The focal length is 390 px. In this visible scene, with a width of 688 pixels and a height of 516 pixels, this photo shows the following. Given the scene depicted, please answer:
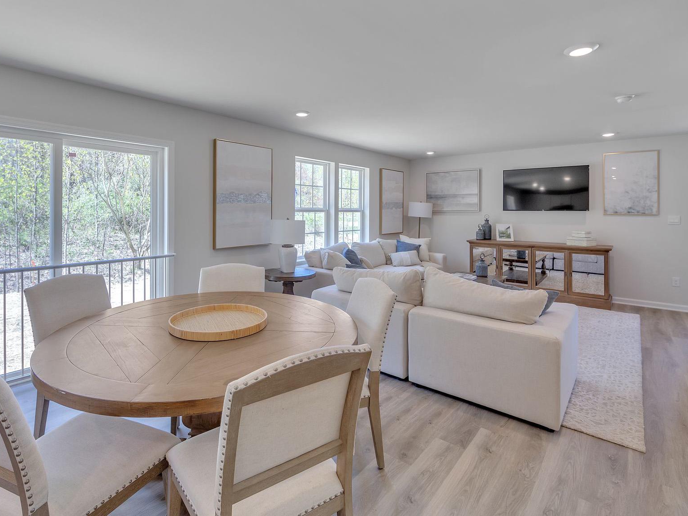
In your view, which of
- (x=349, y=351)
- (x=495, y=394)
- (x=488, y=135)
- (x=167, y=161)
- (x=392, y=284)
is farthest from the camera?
(x=488, y=135)

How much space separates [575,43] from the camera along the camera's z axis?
7.98 ft

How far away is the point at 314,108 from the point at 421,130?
1.61 metres

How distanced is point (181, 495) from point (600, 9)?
2.81m

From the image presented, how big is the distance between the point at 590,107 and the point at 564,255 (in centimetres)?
236

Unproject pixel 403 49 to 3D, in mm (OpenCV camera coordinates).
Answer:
(371, -1315, 2498)

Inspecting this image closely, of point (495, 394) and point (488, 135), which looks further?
point (488, 135)

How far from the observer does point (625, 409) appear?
101 inches

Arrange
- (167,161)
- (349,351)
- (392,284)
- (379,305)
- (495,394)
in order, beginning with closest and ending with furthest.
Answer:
(349,351) → (379,305) → (495,394) → (392,284) → (167,161)

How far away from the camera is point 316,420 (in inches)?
42.3

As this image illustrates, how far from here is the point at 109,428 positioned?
53.9 inches

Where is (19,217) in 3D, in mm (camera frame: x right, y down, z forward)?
(-2368, -295, 2728)

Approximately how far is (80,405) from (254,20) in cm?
201

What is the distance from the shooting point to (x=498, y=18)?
6.92ft

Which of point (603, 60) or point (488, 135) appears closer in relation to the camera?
point (603, 60)

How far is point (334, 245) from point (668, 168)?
4.38 meters

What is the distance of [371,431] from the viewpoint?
87.7 inches

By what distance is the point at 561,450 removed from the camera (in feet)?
7.04

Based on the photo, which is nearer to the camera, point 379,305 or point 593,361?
point 379,305

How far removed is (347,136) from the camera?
17.0ft

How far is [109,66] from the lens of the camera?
2.65 metres

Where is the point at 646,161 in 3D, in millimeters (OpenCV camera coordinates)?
(3944, -1266, 5353)

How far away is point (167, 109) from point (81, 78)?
775 mm
